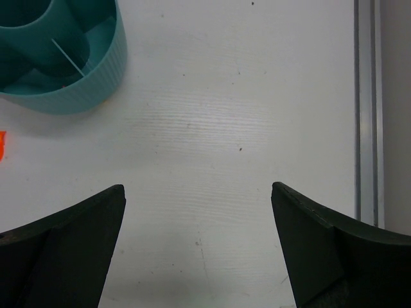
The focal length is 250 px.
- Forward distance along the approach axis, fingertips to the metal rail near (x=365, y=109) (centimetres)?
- 21.7 cm
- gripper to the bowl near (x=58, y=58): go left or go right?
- left
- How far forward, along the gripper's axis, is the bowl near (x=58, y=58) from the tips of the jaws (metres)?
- 0.141 m
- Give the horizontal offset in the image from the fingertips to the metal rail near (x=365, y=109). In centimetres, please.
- 24.9 cm right
